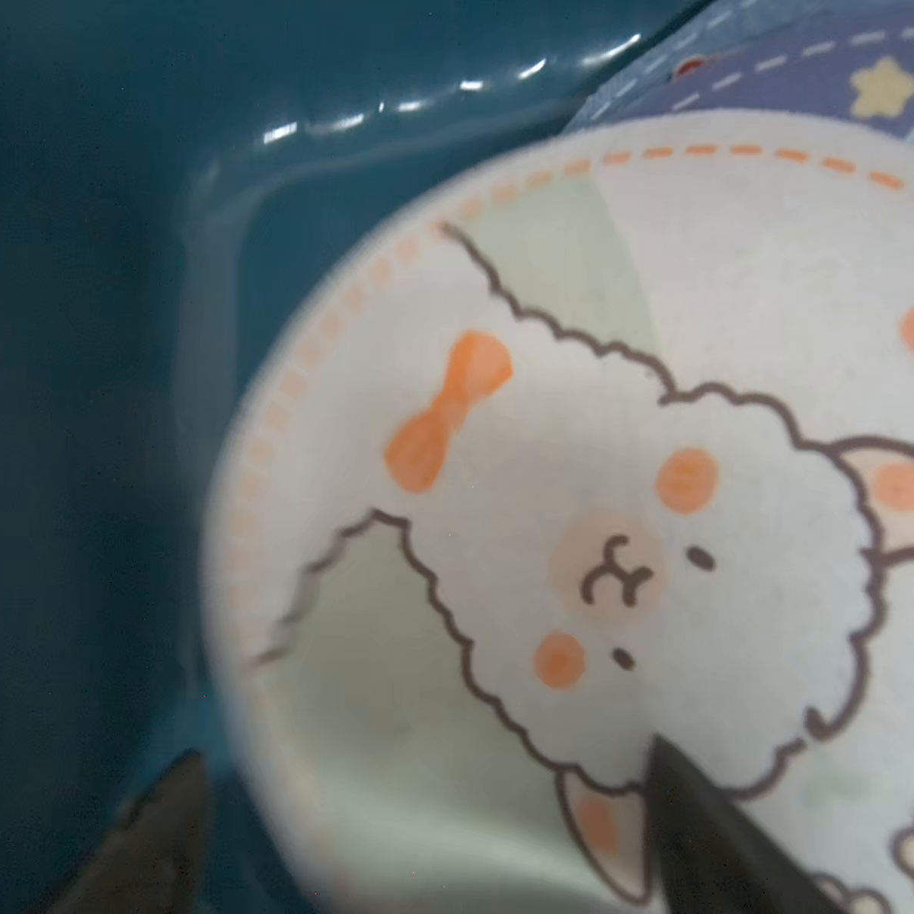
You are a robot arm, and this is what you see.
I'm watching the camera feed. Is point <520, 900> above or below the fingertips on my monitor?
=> below
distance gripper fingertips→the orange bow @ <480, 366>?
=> 2.7 inches
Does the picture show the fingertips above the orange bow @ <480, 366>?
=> no
